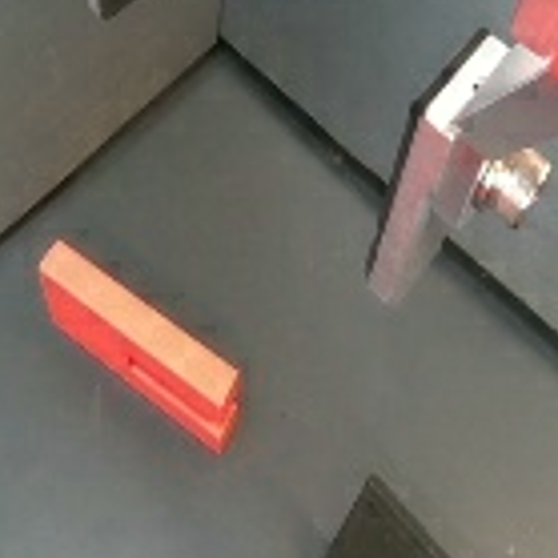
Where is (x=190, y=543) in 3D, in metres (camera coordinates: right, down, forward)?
(-0.039, 0.087, 0.278)

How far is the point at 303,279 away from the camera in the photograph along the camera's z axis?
34.0 cm

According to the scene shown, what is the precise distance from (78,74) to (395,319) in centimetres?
20.1

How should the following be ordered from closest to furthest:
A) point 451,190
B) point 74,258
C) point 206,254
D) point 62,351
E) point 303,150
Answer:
point 451,190
point 74,258
point 62,351
point 206,254
point 303,150

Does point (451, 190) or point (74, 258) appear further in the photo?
point (74, 258)

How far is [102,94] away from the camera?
0.353 m

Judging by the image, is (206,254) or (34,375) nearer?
(34,375)

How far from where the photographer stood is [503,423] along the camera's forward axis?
0.317 meters

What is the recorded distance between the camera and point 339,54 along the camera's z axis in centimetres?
36.8

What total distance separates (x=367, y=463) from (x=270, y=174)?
5.37 inches

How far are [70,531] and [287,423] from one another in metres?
0.106

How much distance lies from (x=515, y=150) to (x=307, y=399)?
21.4cm

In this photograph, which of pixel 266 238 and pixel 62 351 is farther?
pixel 266 238

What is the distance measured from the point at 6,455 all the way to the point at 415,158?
0.786 ft

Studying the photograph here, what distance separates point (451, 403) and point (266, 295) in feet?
0.324

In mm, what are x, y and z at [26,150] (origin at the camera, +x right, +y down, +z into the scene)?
(-138, -53, 329)

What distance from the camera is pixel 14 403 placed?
295 mm

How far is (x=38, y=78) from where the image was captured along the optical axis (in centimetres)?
32.8

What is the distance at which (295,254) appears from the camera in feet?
1.137

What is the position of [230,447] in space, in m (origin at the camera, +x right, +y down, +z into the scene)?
(-0.023, 0.059, 0.297)

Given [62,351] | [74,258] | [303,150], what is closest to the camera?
[74,258]

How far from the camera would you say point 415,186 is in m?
0.119

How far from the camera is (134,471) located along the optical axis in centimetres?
28.8
